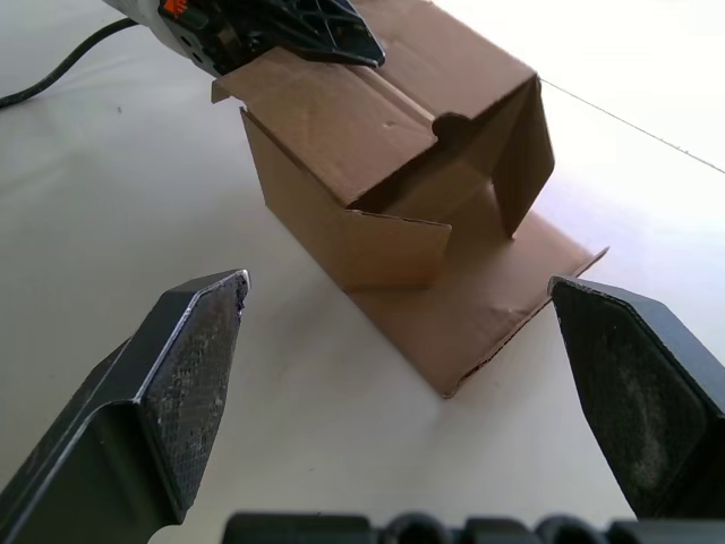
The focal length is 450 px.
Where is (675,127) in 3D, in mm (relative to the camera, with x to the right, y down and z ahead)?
(183, -83, 255)

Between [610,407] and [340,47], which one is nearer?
[610,407]

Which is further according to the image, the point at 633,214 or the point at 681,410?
the point at 633,214

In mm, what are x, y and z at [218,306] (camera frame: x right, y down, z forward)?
(-27, 7, 84)

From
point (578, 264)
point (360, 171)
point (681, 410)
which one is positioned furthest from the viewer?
point (578, 264)

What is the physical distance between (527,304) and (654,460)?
0.13 metres

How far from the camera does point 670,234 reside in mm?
211

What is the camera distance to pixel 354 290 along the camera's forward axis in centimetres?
19.6

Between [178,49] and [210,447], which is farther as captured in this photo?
[178,49]

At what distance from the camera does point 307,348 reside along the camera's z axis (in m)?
0.18

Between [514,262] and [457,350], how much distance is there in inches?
2.15

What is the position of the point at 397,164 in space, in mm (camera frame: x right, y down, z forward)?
(12, -35, 149)

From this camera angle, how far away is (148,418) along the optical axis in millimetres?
59

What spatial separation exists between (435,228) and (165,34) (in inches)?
5.96

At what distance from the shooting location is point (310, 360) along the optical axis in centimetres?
18.0

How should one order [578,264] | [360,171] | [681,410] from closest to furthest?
[681,410] → [360,171] → [578,264]

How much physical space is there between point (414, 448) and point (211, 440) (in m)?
0.10

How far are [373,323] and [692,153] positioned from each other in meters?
0.21

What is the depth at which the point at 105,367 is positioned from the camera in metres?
0.06

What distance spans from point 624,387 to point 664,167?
8.48 inches

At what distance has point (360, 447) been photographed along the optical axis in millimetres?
161

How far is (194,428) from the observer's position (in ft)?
0.24

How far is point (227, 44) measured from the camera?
186mm
